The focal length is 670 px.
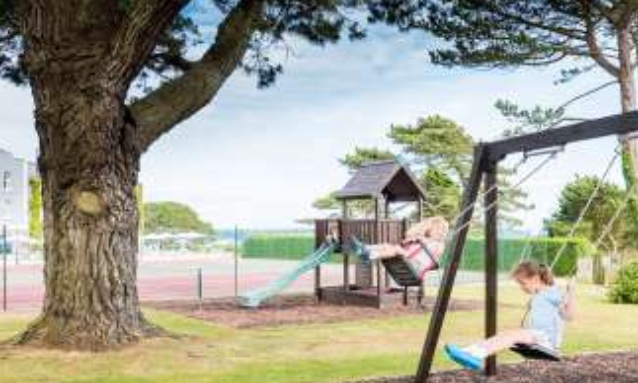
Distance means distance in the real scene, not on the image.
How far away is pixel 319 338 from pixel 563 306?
601 cm

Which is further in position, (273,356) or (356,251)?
(356,251)

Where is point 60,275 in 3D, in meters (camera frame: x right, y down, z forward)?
(-3.50, 1.19, 9.69)

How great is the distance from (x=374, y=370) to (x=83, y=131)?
505cm

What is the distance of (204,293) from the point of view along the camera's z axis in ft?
72.1

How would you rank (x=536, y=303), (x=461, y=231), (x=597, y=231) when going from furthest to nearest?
(x=597, y=231), (x=461, y=231), (x=536, y=303)

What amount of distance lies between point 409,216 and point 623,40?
834 centimetres

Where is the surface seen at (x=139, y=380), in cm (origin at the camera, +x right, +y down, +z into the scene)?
(-205, 220, 793)

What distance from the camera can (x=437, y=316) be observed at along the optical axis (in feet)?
22.7

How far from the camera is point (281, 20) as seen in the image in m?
13.8

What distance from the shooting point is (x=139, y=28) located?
32.0ft

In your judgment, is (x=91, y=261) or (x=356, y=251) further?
(x=356, y=251)

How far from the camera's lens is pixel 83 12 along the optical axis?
389 inches

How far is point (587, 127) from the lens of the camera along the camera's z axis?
5.54 meters

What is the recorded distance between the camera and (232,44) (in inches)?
442

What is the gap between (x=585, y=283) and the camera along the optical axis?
79.8 ft

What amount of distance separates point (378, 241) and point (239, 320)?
4.58 meters

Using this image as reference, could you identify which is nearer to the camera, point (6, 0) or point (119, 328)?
point (119, 328)

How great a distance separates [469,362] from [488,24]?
700 inches

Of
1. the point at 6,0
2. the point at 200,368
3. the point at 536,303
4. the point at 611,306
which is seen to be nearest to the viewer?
the point at 536,303

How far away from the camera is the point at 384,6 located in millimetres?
13729

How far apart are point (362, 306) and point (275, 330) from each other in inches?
178

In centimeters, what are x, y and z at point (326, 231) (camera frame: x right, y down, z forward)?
(26, 112, 1820)
